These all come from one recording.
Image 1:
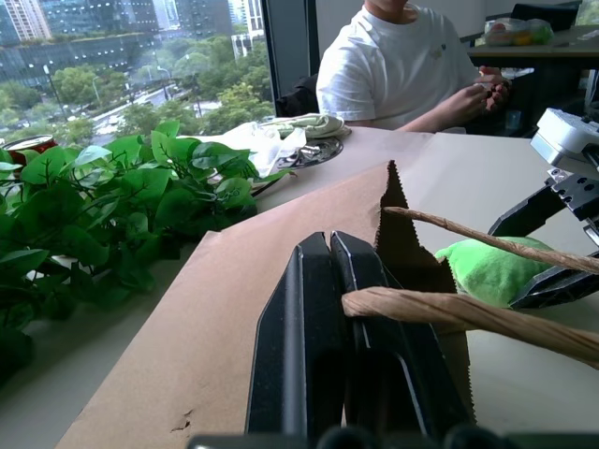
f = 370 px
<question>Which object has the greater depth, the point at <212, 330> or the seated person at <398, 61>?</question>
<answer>the seated person at <398, 61></answer>
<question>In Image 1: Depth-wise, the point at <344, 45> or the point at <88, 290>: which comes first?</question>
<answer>the point at <88, 290></answer>
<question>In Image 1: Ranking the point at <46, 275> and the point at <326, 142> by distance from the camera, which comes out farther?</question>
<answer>the point at <326, 142></answer>
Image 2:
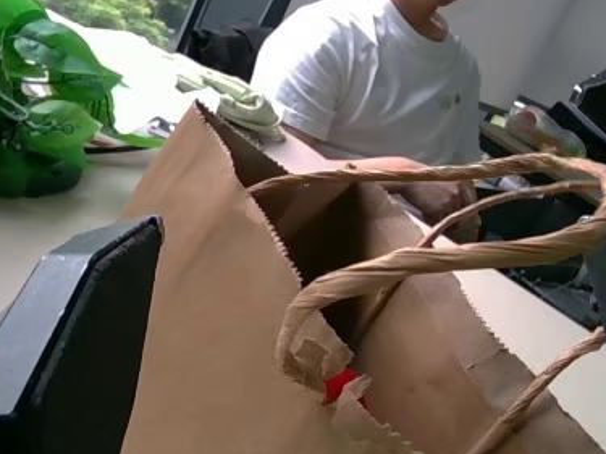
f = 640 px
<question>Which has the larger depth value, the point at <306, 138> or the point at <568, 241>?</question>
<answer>the point at <306, 138></answer>
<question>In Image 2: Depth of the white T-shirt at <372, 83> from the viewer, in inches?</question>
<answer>approximately 38.4 in</answer>
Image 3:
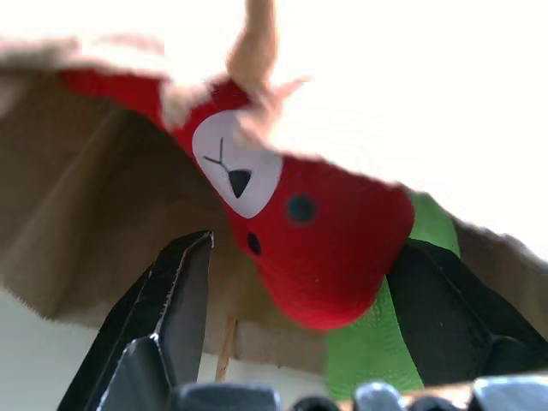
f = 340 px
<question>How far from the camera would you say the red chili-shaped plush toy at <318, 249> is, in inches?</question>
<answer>approximately 3.2 in</answer>
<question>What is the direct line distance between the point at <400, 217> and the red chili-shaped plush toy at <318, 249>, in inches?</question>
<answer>approximately 0.8 in</answer>
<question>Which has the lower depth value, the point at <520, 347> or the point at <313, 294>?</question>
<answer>the point at <520, 347></answer>
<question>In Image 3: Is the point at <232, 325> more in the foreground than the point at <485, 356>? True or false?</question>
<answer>false</answer>
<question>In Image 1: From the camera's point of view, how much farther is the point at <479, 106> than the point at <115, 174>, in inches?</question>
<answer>approximately 18.3 in</answer>
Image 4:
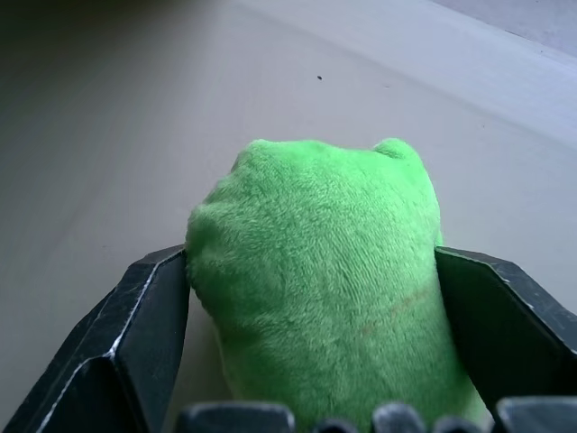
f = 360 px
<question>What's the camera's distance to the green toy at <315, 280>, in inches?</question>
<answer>approximately 3.0 in</answer>
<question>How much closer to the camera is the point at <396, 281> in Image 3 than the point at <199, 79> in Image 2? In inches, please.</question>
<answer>29.1 in</answer>
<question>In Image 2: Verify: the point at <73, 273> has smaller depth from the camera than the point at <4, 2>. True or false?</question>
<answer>true</answer>
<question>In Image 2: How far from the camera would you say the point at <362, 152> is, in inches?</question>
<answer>approximately 39.5 in</answer>
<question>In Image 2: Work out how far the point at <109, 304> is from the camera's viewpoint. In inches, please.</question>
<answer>approximately 3.1 in</answer>
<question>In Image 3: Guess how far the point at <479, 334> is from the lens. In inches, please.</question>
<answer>approximately 2.5 in</answer>
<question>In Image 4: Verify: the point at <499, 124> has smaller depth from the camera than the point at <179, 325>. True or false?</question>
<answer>false</answer>
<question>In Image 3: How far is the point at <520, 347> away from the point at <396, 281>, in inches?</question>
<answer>approximately 1.4 in</answer>
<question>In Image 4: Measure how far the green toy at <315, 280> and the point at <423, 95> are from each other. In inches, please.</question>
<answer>approximately 5.3 in</answer>
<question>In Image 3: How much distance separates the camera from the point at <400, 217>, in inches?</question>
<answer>approximately 3.1 in</answer>
